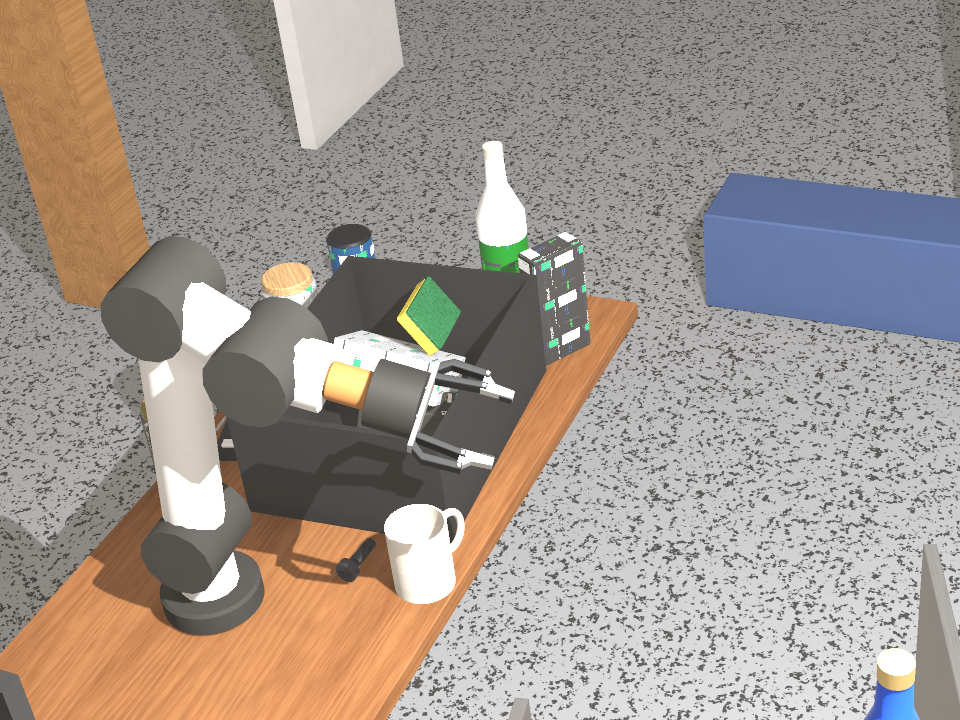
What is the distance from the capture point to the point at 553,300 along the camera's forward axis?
2382mm

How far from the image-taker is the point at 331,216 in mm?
4172

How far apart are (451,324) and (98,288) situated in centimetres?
180.8

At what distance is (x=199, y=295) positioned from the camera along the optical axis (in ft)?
5.772

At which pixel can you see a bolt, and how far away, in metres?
(352, 564), 2.073 metres

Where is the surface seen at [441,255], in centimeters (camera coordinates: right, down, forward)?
(-9.4, -25.6, 395.3)

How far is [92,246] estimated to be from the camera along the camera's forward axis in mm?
3802

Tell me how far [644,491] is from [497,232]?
2.923 ft

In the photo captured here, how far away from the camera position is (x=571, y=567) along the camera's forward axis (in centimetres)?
298.7

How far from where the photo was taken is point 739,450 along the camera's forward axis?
10.542 ft

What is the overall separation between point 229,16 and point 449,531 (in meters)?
3.608

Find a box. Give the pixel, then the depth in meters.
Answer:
(559, 294), 2.384 meters

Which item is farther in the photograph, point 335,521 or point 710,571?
point 710,571

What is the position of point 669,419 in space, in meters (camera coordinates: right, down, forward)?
(0.389, 0.122, 3.320)

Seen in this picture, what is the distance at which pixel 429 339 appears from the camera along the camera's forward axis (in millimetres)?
2245

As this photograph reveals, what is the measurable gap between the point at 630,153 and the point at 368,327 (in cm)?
194.5

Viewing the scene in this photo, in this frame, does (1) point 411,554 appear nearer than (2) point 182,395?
No

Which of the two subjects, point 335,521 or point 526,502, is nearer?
point 335,521

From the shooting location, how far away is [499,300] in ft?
7.760
